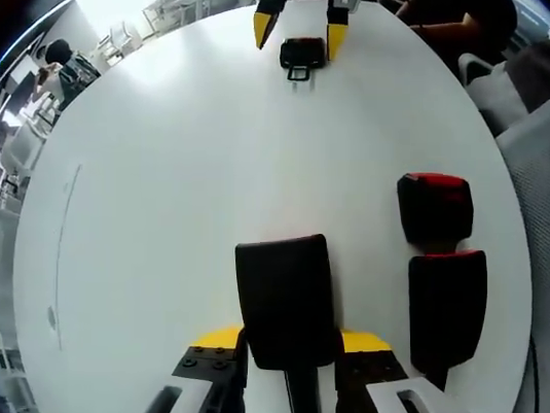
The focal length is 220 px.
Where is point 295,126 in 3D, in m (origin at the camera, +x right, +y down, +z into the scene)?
(0.016, -0.067, 0.173)

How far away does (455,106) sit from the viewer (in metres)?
0.159

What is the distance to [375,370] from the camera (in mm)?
54

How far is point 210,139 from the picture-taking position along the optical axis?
184 millimetres

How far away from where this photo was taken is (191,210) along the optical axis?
0.162 meters

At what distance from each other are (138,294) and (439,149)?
28.5cm

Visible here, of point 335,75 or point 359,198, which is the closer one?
point 359,198

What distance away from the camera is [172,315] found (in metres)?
0.136

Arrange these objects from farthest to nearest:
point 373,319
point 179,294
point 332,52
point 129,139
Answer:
1. point 129,139
2. point 332,52
3. point 179,294
4. point 373,319

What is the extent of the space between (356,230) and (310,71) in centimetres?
17.3

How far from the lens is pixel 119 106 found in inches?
10.20

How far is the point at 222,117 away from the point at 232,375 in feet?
0.650

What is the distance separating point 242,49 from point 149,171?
0.201 metres

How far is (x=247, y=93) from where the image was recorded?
0.200 m

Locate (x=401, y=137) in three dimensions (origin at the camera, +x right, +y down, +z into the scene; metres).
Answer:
(0.104, -0.060, 0.154)

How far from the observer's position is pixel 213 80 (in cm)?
22.1

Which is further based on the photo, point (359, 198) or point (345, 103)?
point (345, 103)

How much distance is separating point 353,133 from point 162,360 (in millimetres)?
239

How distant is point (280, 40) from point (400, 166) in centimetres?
23.5

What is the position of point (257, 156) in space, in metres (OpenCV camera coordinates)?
(-0.014, -0.040, 0.168)

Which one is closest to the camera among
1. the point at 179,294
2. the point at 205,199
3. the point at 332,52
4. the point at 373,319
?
the point at 373,319

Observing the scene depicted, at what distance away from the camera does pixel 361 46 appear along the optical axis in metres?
0.211
